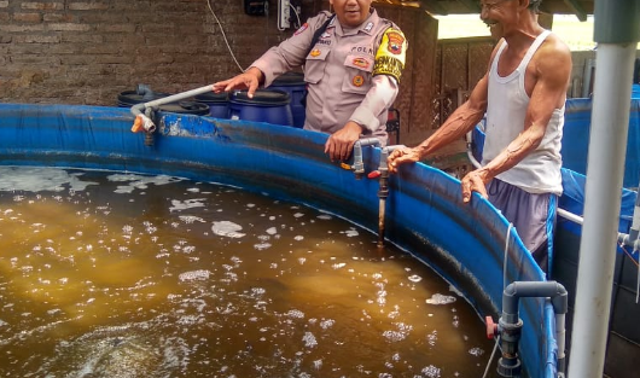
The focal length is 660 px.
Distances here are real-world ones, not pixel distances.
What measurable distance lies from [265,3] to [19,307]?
5395mm

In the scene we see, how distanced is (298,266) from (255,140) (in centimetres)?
155

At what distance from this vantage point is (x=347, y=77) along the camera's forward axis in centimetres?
416

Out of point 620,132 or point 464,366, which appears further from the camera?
point 464,366

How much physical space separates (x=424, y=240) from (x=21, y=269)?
2105 mm

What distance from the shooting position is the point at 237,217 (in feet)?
13.8

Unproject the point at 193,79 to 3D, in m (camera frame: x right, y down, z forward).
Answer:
(-1.45, -1.26, 7.53)

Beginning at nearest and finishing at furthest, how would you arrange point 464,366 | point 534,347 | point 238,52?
point 534,347, point 464,366, point 238,52

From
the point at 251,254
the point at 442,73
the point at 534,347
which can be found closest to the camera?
the point at 534,347

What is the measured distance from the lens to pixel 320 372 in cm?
251

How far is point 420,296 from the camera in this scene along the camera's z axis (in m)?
3.15

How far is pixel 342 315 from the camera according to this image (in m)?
2.94

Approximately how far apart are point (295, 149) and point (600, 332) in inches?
132

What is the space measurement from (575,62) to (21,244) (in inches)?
356

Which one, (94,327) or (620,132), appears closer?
(620,132)

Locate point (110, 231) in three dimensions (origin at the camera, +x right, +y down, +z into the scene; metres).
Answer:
(-1.25, 0.25, 3.93)

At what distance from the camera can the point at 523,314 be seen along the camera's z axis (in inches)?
92.7

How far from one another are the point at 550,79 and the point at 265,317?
5.17 feet

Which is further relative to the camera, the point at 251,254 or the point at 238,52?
the point at 238,52

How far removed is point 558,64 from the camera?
2729 millimetres

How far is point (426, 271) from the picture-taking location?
344 centimetres

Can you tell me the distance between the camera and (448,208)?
328 centimetres

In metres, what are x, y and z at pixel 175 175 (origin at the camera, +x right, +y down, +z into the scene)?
(-1.13, -0.10, 5.15)
